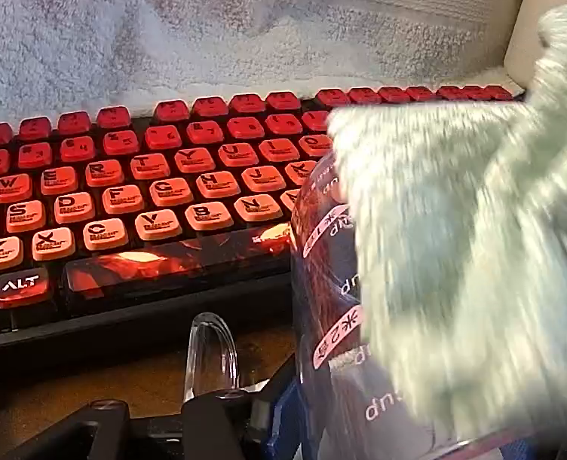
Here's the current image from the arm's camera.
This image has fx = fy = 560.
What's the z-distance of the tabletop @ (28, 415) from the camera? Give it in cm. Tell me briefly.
It's about 15.2 centimetres away.
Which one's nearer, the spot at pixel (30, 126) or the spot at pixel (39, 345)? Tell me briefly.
It looks like the spot at pixel (39, 345) is nearer.
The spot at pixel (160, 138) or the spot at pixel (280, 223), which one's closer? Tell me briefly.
Should be the spot at pixel (280, 223).
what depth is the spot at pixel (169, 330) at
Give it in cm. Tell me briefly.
Somewhere near 17.4 centimetres.
